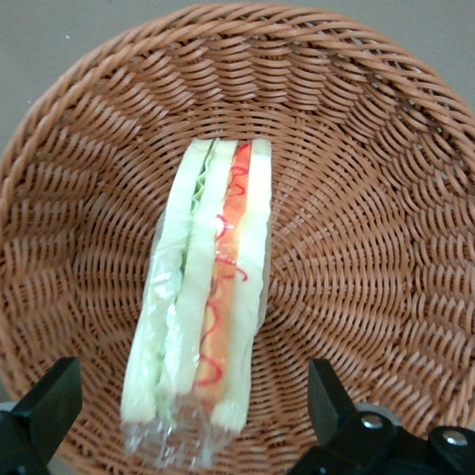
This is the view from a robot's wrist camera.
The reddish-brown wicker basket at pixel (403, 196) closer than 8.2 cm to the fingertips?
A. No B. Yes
A.

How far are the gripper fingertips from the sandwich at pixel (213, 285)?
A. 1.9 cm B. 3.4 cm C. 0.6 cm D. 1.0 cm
B.

